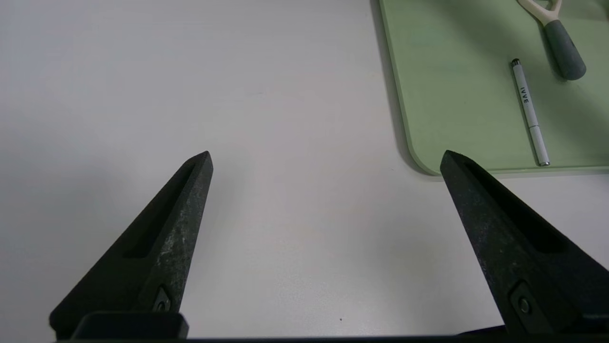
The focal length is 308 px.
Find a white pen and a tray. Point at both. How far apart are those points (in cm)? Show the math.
White pen: pixel (528, 110), depth ≈ 35.4 cm
Tray: pixel (428, 95), depth ≈ 33.7 cm
Gap in the image plane ≈ 12.5 cm
Depth gap = 35.4 - 33.7 = 1.7 cm
Straight-line distance = √(gap in the image plane² + depth gap²) = √(12.5² + 1.7²) = 12.6 cm
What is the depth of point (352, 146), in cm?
30.2
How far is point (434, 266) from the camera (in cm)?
28.7
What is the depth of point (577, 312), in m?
0.06
